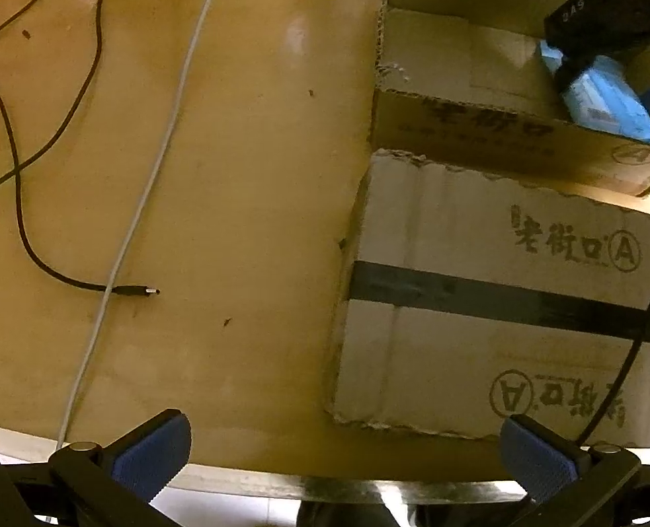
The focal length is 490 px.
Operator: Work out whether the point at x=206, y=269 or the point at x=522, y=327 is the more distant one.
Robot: The point at x=206, y=269
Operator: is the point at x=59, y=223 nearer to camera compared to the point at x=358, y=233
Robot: No
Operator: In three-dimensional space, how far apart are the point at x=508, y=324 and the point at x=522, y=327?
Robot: Approx. 0.7 cm
